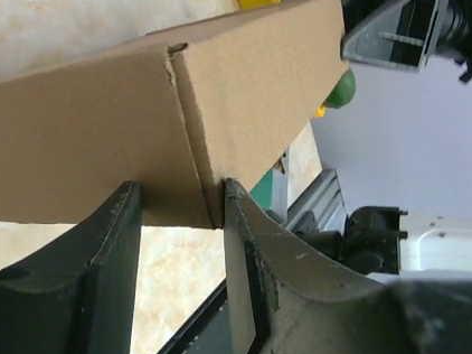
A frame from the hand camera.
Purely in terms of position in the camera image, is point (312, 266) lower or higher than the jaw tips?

lower

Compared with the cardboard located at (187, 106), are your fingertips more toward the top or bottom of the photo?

bottom

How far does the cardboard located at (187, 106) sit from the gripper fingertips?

1.3 in

